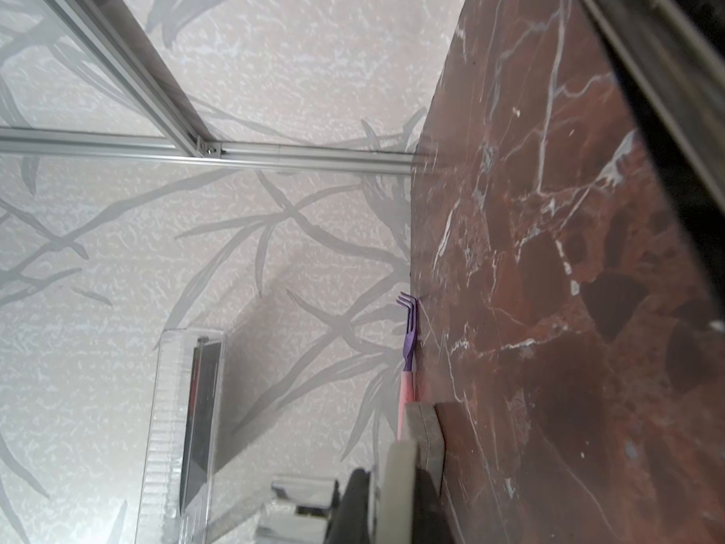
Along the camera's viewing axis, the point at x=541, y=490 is 16.2cm out.
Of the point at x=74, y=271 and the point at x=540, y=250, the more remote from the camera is the point at x=74, y=271.
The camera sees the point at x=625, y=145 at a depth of 11.8cm.
